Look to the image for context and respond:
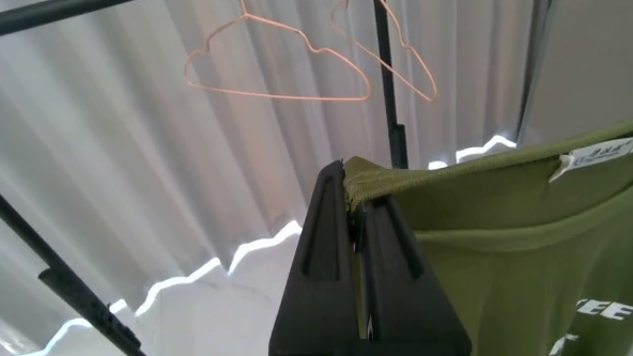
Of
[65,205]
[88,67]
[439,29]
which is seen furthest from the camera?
[439,29]

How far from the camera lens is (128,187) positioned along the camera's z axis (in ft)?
4.096

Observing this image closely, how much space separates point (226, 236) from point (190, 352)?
0.461 m

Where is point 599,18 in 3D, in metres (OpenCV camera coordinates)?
(0.950, -0.536, 1.152)

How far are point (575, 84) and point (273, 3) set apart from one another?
1.144 m

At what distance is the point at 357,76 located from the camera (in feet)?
4.421

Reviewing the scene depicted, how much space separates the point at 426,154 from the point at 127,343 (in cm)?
140.1

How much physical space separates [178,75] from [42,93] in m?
0.385

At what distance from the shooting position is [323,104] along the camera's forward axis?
1342 millimetres

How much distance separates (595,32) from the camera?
117.7 cm

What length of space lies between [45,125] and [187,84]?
1.451 ft

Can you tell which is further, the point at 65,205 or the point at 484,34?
the point at 484,34

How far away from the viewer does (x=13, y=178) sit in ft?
3.560

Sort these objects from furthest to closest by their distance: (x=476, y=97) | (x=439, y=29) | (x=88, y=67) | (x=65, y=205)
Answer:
1. (x=476, y=97)
2. (x=439, y=29)
3. (x=65, y=205)
4. (x=88, y=67)

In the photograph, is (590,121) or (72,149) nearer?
(72,149)

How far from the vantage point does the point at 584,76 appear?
1.248 metres

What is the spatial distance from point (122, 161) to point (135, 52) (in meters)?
0.375

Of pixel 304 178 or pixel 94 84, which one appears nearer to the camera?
pixel 94 84

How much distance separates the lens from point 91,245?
128.4 cm

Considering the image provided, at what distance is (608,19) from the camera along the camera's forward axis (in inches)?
44.53

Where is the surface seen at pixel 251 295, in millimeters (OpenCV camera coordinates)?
(-259, 477, 1393)

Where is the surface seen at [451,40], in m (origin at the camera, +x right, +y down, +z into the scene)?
(0.543, -0.552, 1.381)

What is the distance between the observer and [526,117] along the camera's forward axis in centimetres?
152.1
